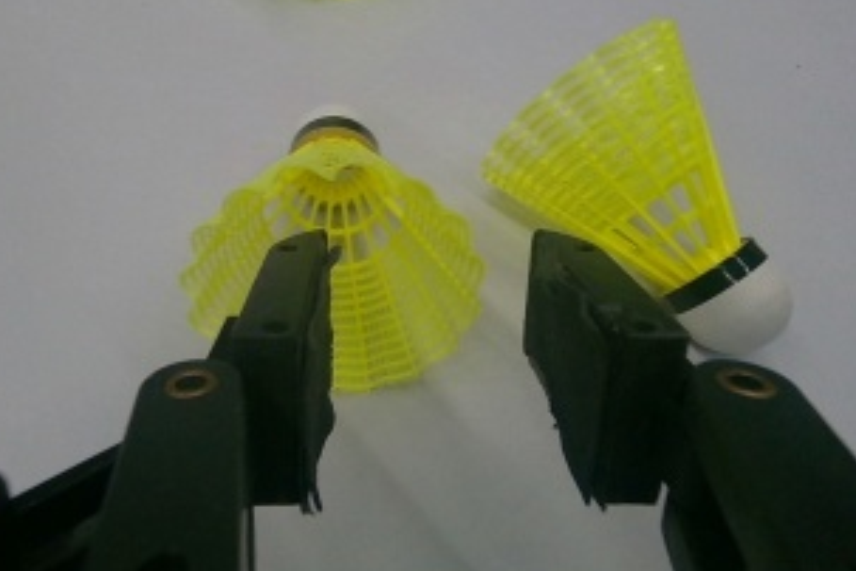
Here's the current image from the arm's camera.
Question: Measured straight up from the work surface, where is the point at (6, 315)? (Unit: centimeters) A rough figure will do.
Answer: Approximately 0 cm.

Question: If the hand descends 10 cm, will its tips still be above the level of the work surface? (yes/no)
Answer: No.

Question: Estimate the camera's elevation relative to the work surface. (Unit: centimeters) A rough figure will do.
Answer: Approximately 15 cm.

